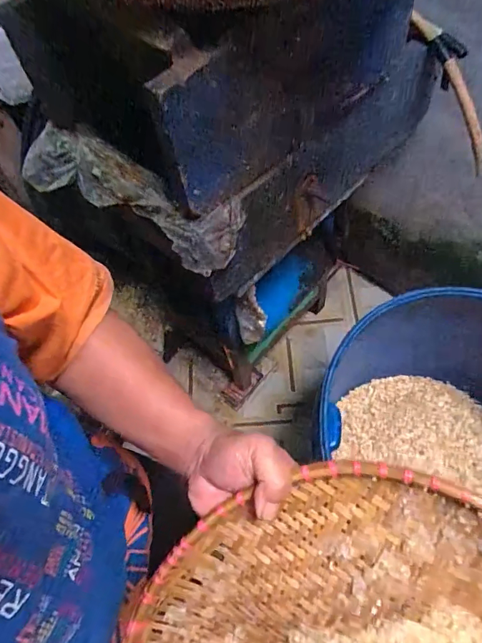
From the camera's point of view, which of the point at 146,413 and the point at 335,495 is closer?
the point at 335,495

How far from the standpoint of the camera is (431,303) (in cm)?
90.0

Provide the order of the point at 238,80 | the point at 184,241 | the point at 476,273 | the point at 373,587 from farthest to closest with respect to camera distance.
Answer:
1. the point at 476,273
2. the point at 184,241
3. the point at 238,80
4. the point at 373,587

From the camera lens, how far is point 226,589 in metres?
0.36

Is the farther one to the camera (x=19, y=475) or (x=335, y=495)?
(x=335, y=495)

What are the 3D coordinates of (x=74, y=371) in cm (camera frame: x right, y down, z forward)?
(-14.5, 4.3, 38.2)

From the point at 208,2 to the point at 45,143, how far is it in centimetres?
43.2

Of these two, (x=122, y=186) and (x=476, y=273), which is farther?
(x=476, y=273)

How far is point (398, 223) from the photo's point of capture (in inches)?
49.29

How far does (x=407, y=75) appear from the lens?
0.83 m

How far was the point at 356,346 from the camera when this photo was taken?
1088 millimetres

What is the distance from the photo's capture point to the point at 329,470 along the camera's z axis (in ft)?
1.05

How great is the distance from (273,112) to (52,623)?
568mm

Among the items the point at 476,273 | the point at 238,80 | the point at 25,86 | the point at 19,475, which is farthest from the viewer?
the point at 476,273

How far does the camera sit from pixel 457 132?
922 mm

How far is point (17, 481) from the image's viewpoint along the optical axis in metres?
0.25

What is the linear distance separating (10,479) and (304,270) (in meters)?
0.91

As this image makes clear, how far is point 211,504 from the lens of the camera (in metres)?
0.35

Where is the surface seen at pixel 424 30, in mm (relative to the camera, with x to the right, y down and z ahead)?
(311, -492, 741)

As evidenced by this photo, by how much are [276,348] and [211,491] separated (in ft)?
3.65

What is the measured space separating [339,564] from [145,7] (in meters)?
0.52

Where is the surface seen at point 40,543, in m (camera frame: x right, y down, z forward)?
(-0.128, 0.141, 0.279)

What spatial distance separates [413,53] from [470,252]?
0.56 m
